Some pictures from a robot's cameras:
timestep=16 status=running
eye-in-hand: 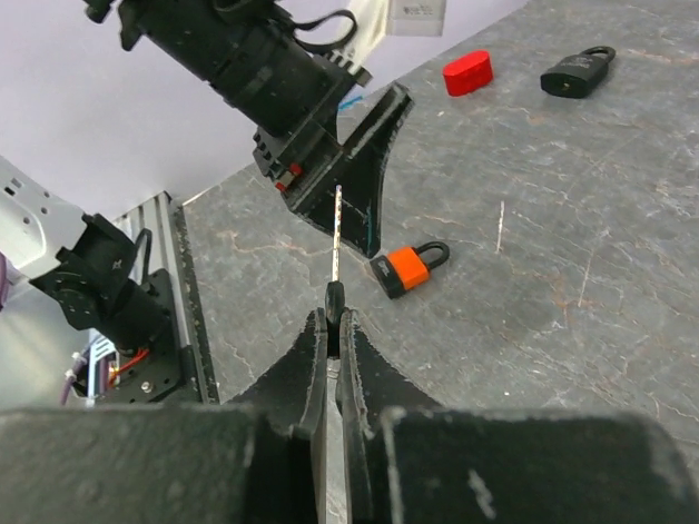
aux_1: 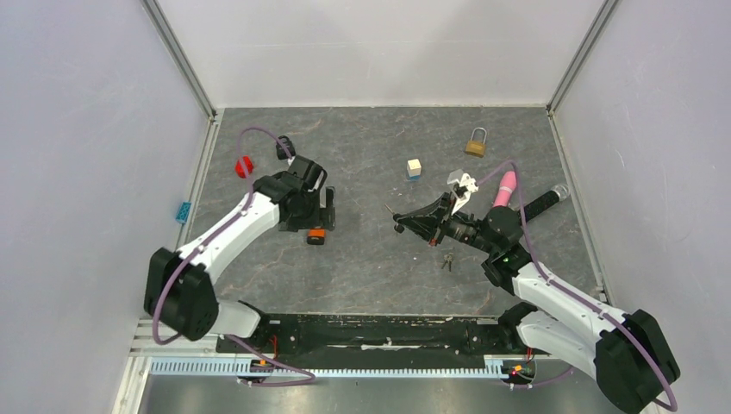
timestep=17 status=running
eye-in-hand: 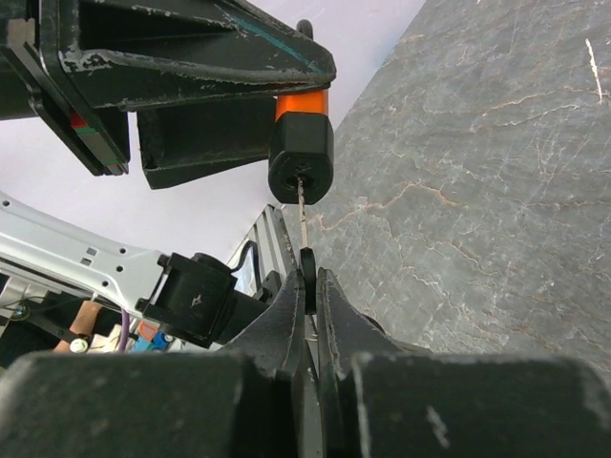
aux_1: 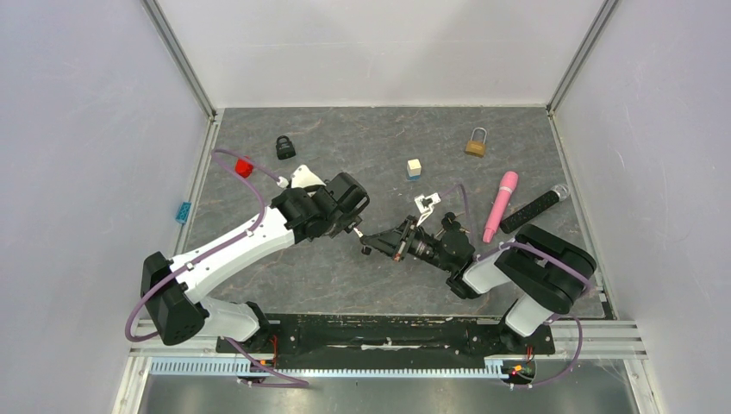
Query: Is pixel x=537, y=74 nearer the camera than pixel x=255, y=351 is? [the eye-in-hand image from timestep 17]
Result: No.
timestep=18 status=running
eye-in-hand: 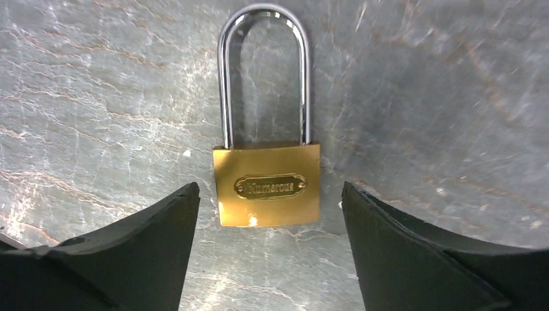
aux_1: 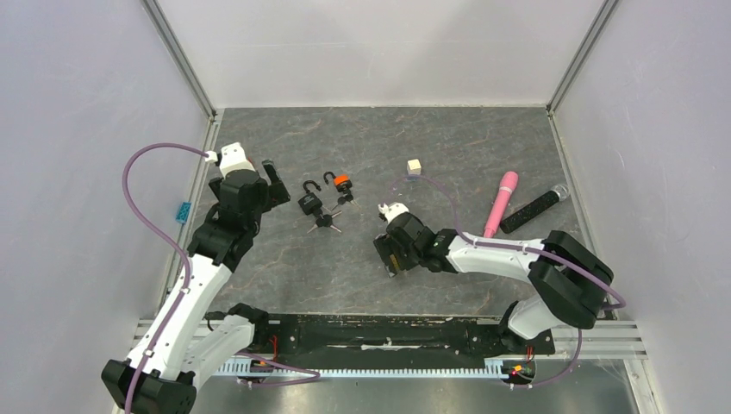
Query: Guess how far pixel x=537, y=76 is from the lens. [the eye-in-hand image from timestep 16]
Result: It's roughly 60.4 centimetres from the lens.
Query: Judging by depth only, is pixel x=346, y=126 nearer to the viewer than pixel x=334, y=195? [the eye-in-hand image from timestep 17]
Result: No.
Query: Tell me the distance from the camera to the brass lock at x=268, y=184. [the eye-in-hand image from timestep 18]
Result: Around 14.9 centimetres.
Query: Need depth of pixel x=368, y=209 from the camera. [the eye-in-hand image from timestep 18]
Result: Maybe 11.0 centimetres.
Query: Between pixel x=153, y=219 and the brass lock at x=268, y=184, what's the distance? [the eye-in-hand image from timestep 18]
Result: About 6.7 centimetres, straight-line.
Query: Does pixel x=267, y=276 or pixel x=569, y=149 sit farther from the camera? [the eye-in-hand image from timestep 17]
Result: Pixel x=267, y=276 is farther.
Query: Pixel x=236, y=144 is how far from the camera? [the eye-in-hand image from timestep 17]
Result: The camera is 17.9 centimetres from pixel x=236, y=144.
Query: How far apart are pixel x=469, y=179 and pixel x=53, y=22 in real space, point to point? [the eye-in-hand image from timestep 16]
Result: roughly 54.8 centimetres
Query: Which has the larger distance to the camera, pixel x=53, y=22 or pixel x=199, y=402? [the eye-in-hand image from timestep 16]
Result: Pixel x=53, y=22 is further away.
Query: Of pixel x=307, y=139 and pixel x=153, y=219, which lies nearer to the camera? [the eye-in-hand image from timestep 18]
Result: The closer one is pixel x=153, y=219.
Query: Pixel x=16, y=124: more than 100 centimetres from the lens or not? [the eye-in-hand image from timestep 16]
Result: No.
